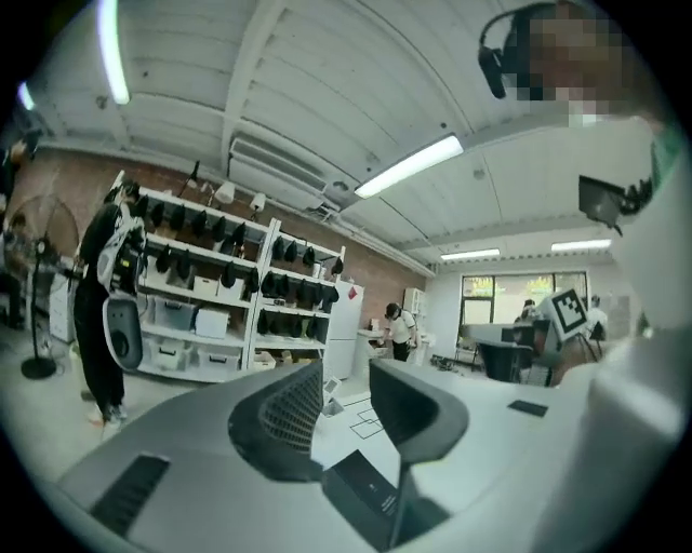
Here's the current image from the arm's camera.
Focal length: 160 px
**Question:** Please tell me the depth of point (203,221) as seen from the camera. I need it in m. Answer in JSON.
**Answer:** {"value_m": 1.316}

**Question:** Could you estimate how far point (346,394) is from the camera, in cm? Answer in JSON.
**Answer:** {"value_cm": 202.4}

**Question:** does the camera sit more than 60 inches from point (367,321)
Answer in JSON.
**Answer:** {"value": true}

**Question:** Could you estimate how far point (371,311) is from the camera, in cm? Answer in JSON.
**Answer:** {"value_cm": 364.9}

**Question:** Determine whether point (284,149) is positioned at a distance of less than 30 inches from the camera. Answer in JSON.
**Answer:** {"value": false}

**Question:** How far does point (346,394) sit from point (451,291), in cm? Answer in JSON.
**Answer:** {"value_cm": 407.6}

